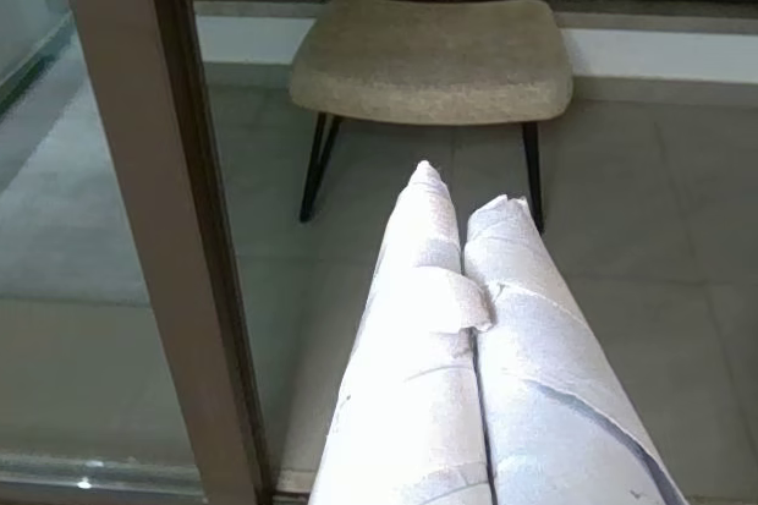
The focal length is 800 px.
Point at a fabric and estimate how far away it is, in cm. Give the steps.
Pixel: (404, 62)
Edge pixels: (295, 56), (568, 64)
Apparent size = √((568 − 295)² + (64 − 56)²) = 273 px
Physical size ≈ 61.8 cm
Distance from the camera = focal length × physical size ÷ apparent size = 800 × 61.8 ÷ 273 = 181.1 cm
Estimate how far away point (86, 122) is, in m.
0.837
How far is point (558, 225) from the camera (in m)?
1.927
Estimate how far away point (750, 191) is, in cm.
205.7
